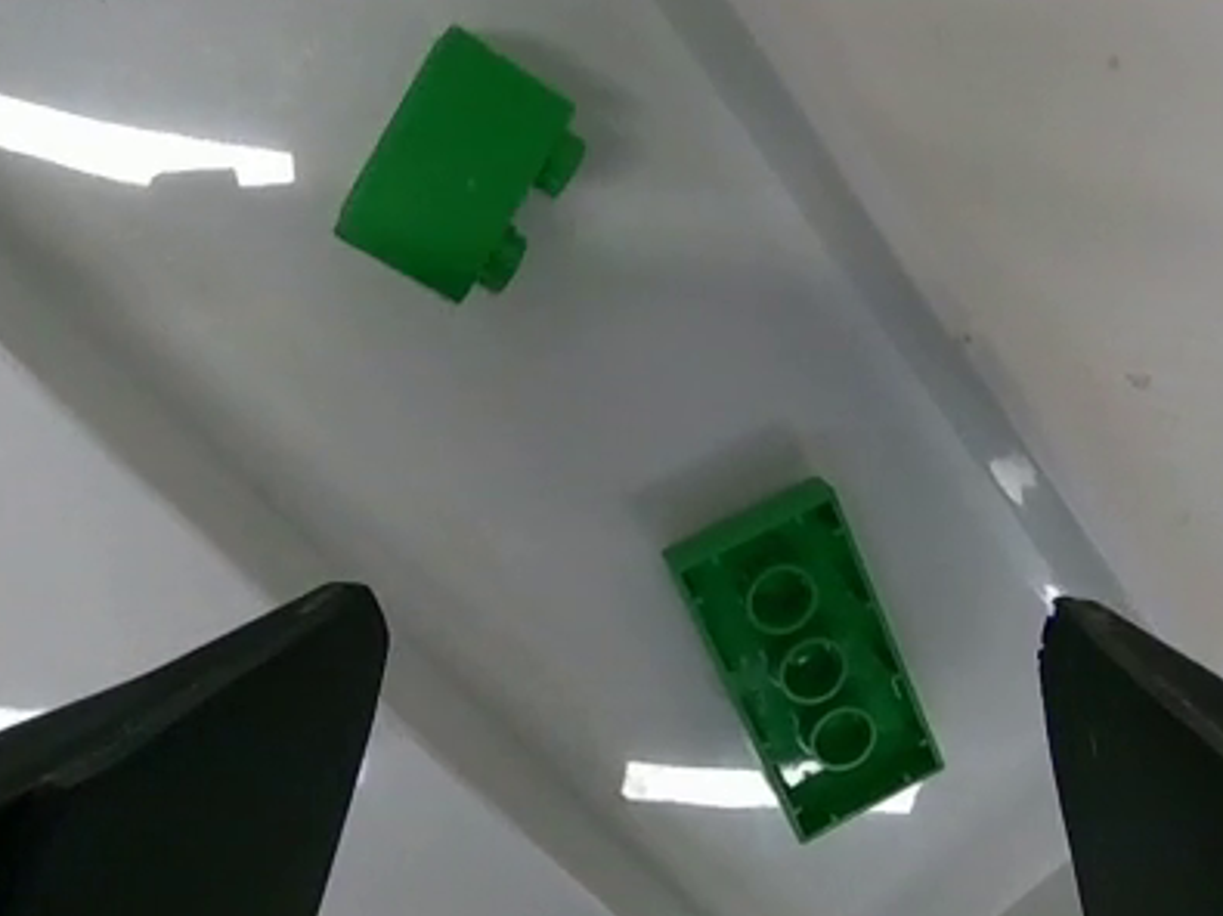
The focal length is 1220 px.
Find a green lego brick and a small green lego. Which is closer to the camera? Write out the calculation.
Green lego brick: at (787, 611), depth: about 21.8 cm
Small green lego: at (478, 134), depth: about 16.0 cm
Comparison: 16.0 < 21.8
Closer: small green lego
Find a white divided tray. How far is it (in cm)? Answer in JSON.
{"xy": [91, 403], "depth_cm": 18.1}
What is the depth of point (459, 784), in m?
0.220
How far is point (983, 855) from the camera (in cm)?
26.0
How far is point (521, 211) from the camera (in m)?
0.194
